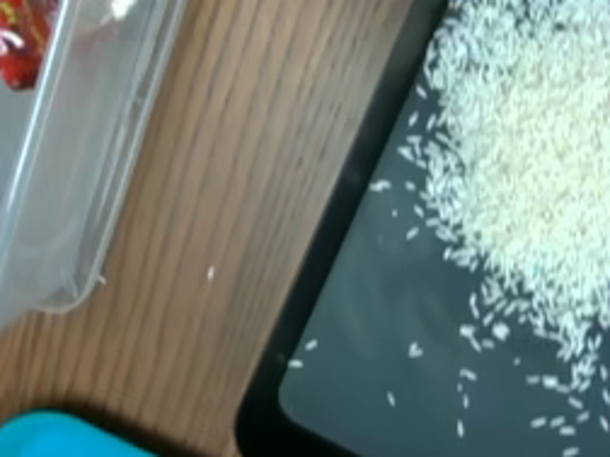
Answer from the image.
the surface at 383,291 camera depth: 36.9 cm
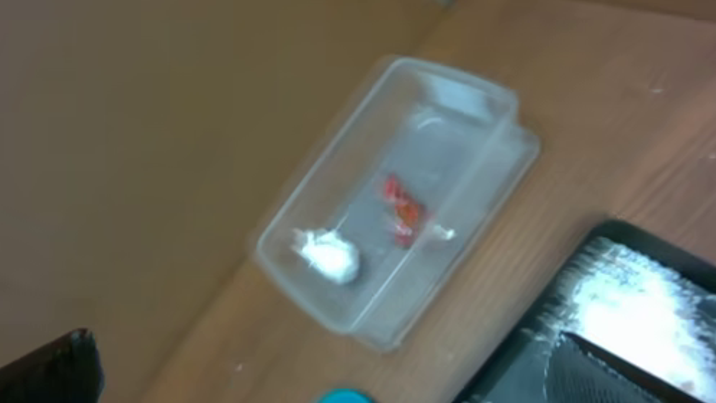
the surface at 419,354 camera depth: 53.7 cm
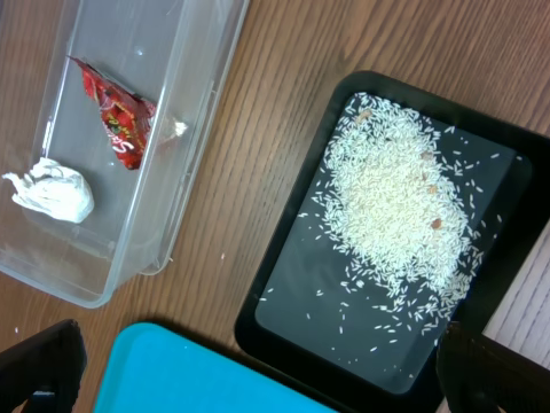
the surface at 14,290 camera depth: 44.3 cm
